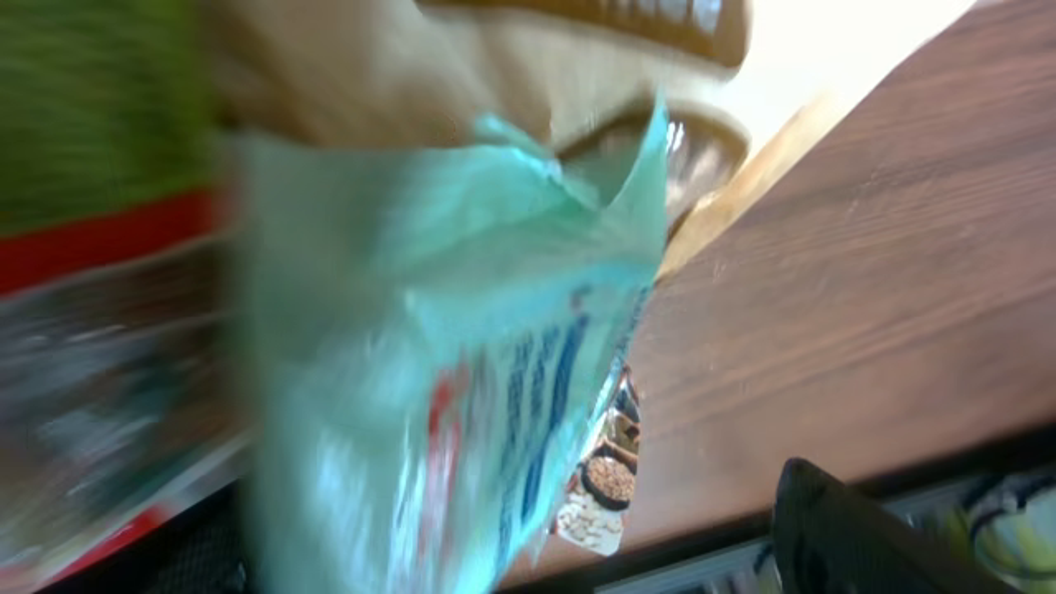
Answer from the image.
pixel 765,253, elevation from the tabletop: 0.0 cm
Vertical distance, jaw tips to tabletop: 8.3 cm
